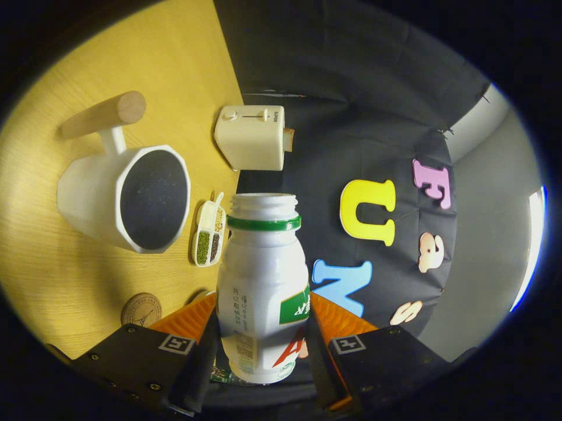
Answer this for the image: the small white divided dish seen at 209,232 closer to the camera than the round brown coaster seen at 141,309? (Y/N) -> N
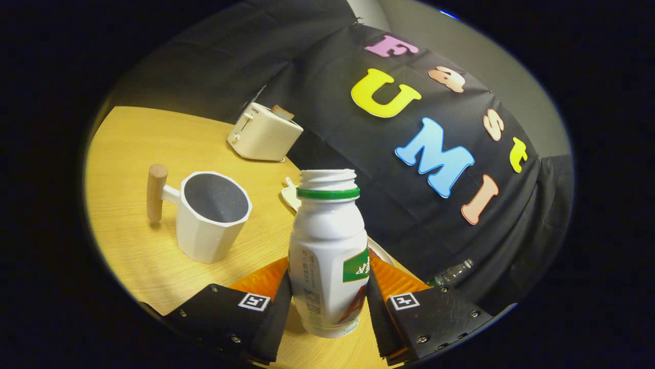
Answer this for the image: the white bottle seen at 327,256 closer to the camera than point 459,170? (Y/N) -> Y
